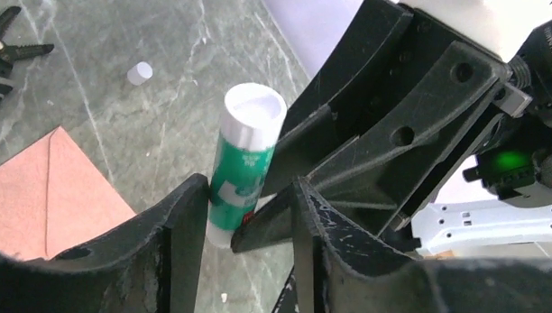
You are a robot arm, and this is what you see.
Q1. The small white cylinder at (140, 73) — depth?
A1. 41.3 centimeters

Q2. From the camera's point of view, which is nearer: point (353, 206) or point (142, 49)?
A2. Point (353, 206)

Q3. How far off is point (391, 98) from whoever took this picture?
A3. 18.4 centimeters

